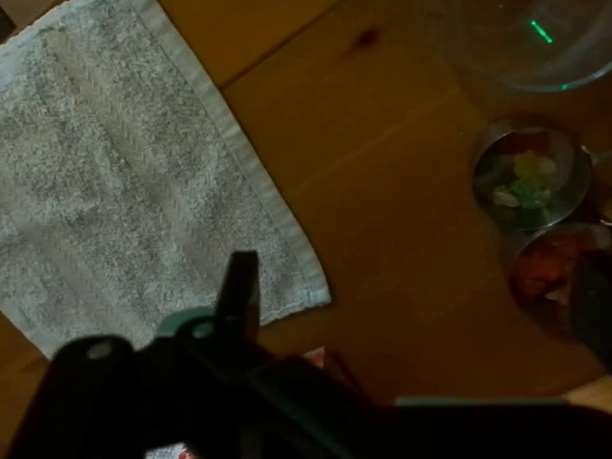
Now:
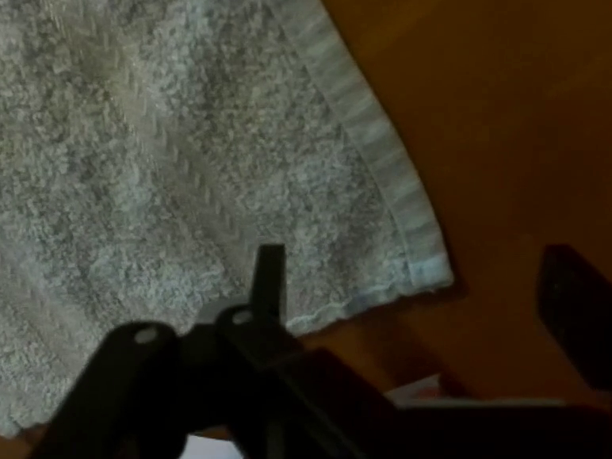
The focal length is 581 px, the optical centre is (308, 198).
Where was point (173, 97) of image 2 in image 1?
[196, 213]
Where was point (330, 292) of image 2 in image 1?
[271, 305]
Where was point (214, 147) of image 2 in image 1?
[215, 235]
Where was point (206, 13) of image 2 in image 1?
[215, 178]
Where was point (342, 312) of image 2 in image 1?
[277, 315]
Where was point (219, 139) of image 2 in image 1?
[217, 232]
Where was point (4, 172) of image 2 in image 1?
[100, 243]
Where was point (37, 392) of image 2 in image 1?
hidden
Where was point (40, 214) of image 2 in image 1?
[118, 265]
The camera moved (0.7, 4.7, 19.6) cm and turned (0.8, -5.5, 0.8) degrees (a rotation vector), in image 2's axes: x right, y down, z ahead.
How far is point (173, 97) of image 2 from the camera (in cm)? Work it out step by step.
Match in image 1: (196, 213)
Lens distortion: small
Corrected for the turn = (196, 213) rotated by (-0.8, 5.5, -0.8) degrees = (253, 222)
Disparity in y = 222 - 97 = 125 px
Pixels from centre = 222 - 198 = 24 px
Depth = (focal length · move down - pixels from centre · move ahead) / disparity = (581 · 4.7 - 24 · 19.6) / 125 = (2730.7 - 470.4) / 125 = 2260.3 / 125 = 18.1 cm
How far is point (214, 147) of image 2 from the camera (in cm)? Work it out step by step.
Match in image 1: (215, 235)
Lens distortion: small
Corrected for the turn = (215, 235) rotated by (-0.8, 5.5, -0.8) degrees = (272, 244)
Disparity in y = 244 - 147 = 97 px
Pixels from centre = 244 - 198 = 46 px
Depth = (focal length · move down - pixels from centre · move ahead) / disparity = (581 · 4.7 - 46 · 19.6) / 97 = (2730.7 - 901.6) / 97 = 1829.1 / 97 = 18.9 cm
